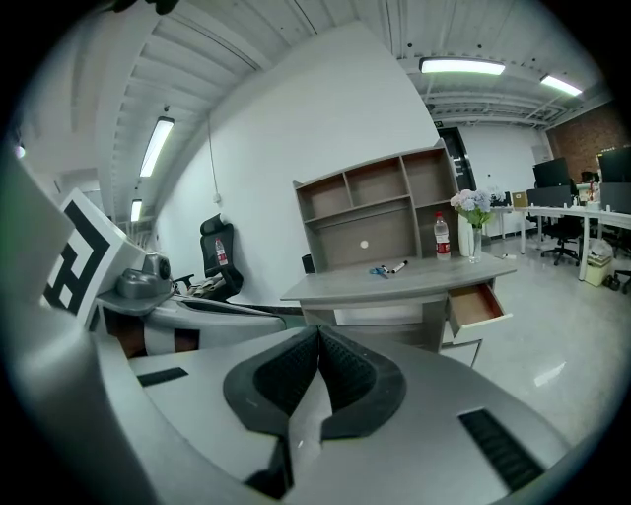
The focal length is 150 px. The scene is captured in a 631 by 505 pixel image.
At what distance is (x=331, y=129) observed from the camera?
815 mm

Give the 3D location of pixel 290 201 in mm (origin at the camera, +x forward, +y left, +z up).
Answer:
(1056, 204, 383)

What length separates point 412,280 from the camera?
1.672 ft

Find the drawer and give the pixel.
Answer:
(475, 305)

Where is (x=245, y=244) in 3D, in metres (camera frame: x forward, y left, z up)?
(1.335, 0.687, 0.088)

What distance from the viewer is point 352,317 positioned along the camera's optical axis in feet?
3.41

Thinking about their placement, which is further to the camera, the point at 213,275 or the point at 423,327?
the point at 213,275

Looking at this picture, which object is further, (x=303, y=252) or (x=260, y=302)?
(x=260, y=302)

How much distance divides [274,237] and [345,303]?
2.736 feet

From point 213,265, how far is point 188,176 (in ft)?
4.73

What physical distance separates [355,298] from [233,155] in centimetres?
161.0

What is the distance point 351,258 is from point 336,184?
1.612 ft

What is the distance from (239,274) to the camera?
134.6 centimetres

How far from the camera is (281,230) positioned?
114.4cm

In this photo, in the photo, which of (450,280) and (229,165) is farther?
(229,165)

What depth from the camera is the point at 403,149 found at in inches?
27.29

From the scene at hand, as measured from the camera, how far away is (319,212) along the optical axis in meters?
0.98

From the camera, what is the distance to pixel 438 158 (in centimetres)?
61.4
